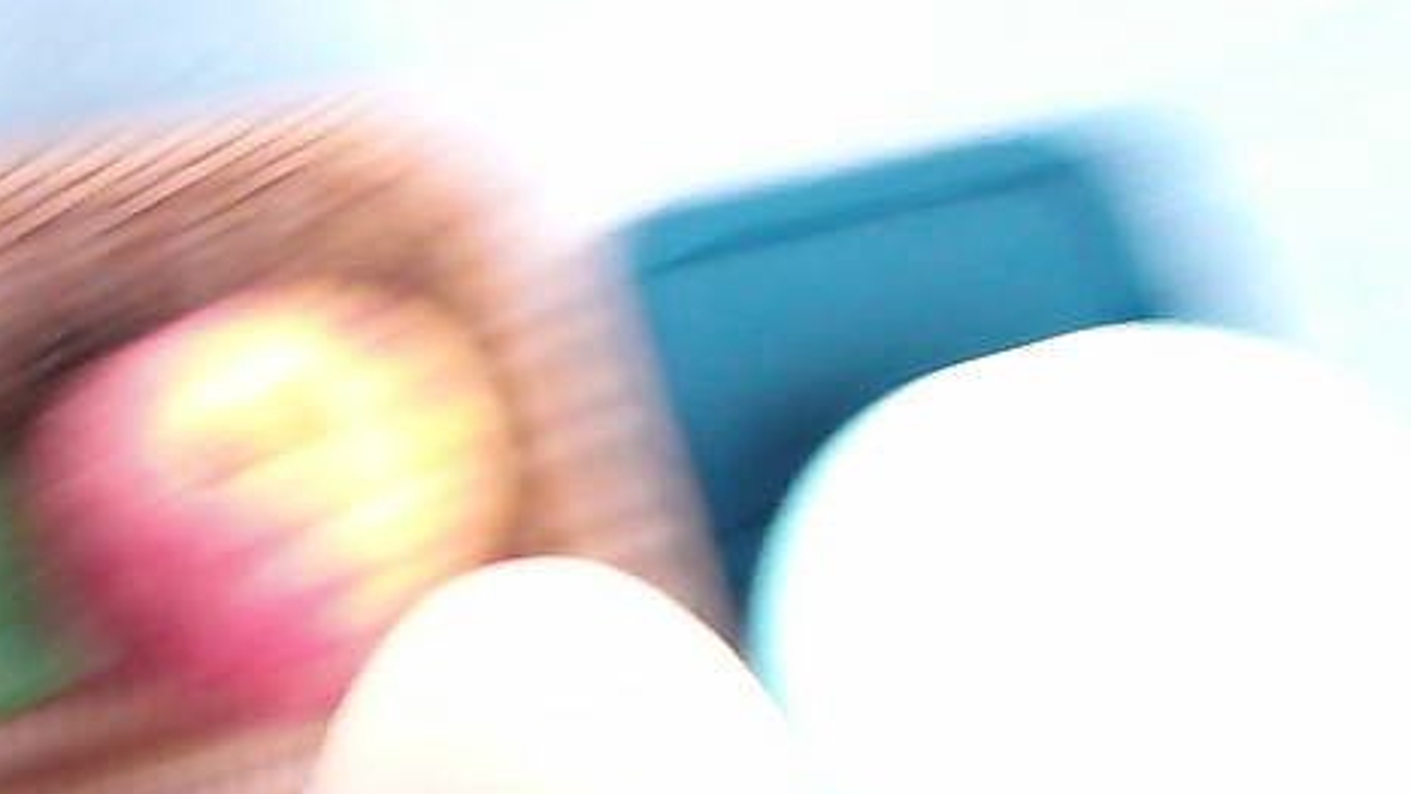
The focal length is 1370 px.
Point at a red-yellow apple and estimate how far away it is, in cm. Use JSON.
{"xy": [286, 465], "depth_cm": 23.3}
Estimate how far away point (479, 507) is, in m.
0.269
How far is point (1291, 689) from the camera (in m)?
0.303
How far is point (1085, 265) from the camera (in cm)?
38.0
